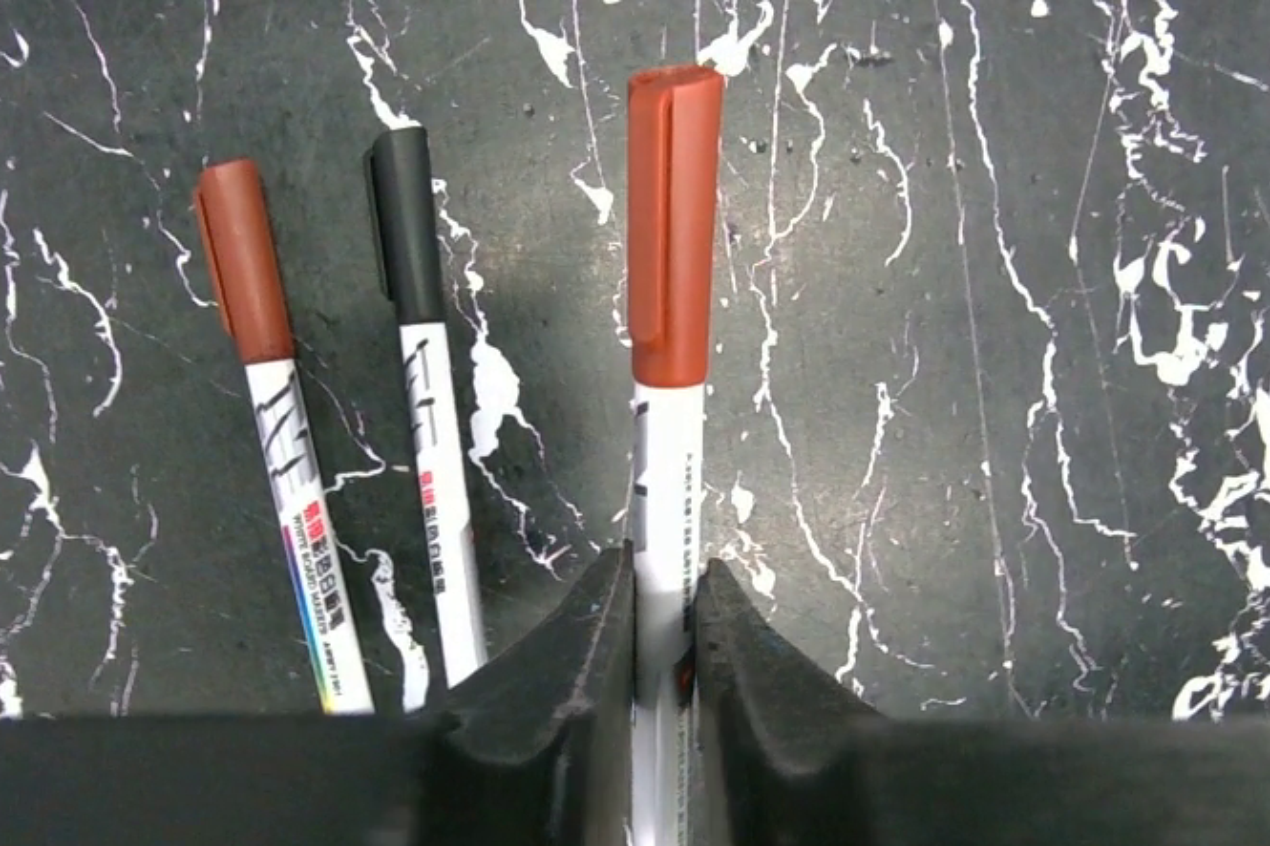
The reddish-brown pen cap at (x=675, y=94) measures 1.1 centimeters across.
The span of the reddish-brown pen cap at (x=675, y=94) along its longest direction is 4.0 centimeters.
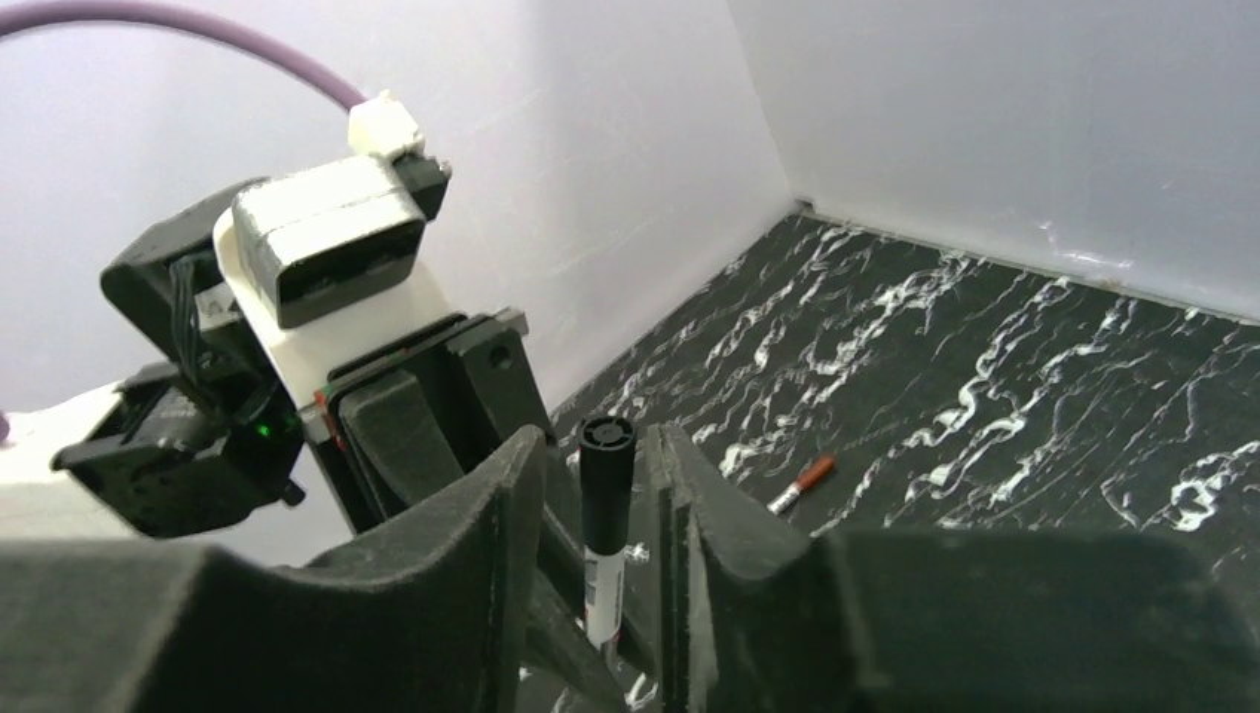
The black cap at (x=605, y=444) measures 1.1 centimeters across.
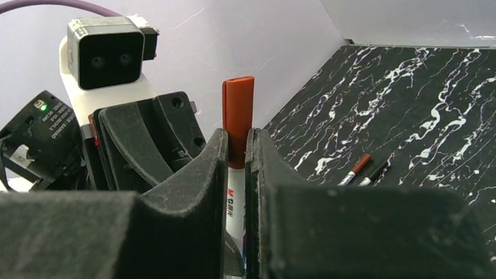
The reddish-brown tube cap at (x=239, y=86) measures 1.2 centimeters across.
